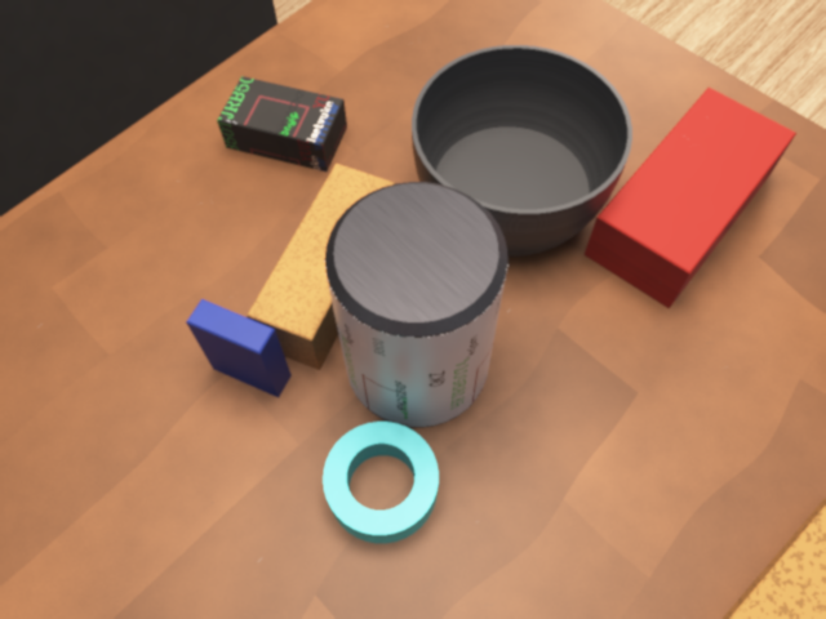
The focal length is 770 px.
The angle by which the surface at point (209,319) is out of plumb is 90°.
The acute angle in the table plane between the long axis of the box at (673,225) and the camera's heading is 40°.
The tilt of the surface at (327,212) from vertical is 90°.
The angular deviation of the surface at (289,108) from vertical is 90°.
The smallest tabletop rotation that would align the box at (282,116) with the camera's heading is 72°.
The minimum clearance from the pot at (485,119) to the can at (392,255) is 1.1 inches.
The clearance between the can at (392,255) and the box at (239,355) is 1.1 inches.
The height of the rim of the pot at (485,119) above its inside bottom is 2.1 inches.
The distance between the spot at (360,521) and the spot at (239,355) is 3.8 inches.
